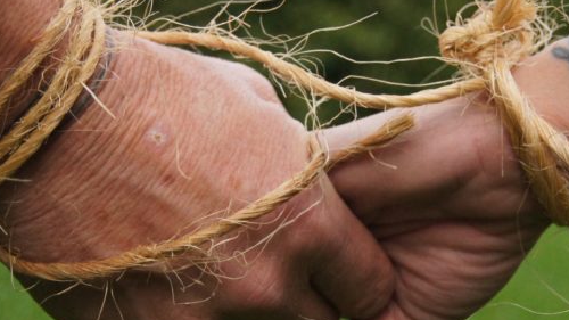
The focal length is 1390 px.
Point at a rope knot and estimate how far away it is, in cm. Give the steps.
Position in the image: (485, 41)
Edges: (437, 43), (533, 40)
Size in pixels = √((533 − 437)² + (43 − 40)²) = 96 px
True size ≈ 3.2 cm
Depth = focal length × true size / size in pixels = 1390 × 3.2 / 96 = 46.3 cm
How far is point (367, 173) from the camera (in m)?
0.470
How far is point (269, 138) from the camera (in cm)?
44.6
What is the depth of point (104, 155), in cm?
43.2
